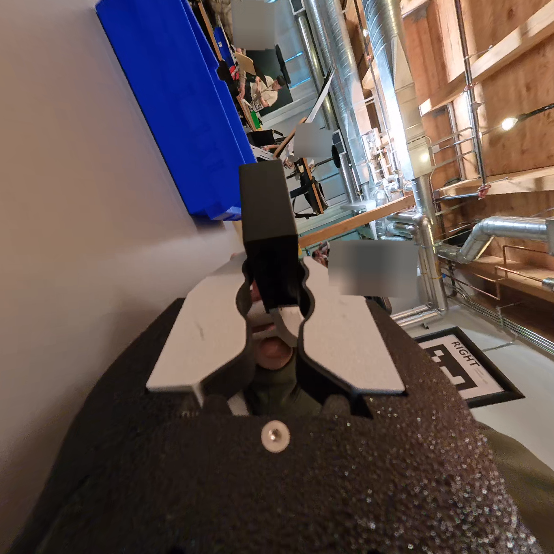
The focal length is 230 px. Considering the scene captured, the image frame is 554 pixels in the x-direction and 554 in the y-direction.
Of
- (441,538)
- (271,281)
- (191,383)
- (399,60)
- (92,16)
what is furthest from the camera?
(399,60)

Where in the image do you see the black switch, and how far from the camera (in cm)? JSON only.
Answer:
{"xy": [266, 209], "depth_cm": 10.8}

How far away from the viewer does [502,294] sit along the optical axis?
10.433 ft

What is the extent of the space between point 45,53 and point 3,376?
24.6 cm

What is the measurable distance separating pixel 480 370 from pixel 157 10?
969 millimetres

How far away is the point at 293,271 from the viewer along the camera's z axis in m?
0.122

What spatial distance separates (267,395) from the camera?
11.15 inches

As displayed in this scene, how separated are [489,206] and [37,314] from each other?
4.622 m

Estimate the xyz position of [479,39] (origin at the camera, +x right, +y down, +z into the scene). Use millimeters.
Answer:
(2291, -2689, 2630)

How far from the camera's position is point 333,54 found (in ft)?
16.308

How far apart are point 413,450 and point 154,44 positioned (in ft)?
1.409

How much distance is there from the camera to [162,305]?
0.685ft

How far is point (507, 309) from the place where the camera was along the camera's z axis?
3.164m

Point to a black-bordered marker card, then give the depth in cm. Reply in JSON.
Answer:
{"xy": [468, 368], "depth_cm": 65.3}

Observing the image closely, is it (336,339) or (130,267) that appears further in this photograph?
(130,267)

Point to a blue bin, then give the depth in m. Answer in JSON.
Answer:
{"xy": [179, 110], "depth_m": 0.295}

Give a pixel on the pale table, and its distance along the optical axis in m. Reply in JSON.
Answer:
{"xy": [60, 209], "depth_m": 0.150}

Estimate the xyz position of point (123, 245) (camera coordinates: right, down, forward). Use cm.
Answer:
(-12.6, -2.6, 19.1)

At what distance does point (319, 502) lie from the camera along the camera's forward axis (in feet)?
0.133

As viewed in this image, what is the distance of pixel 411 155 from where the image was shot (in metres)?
3.274

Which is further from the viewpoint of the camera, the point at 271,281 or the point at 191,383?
the point at 271,281
